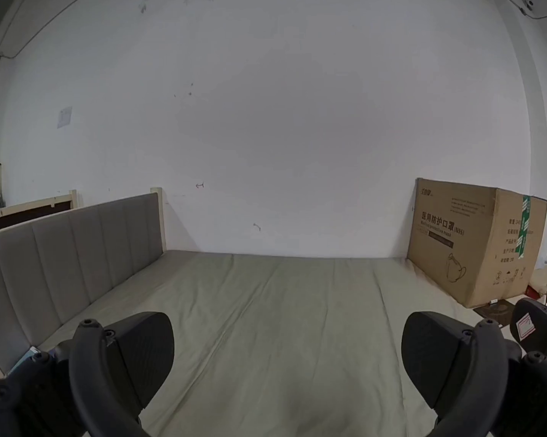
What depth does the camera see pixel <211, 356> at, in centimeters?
48.5 centimeters
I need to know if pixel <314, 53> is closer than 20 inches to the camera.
no
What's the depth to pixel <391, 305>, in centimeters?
69.5 centimeters
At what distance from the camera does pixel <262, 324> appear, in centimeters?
62.8 centimeters
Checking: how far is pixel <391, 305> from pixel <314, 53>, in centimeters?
132.2 centimeters
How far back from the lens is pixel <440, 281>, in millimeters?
806 millimeters
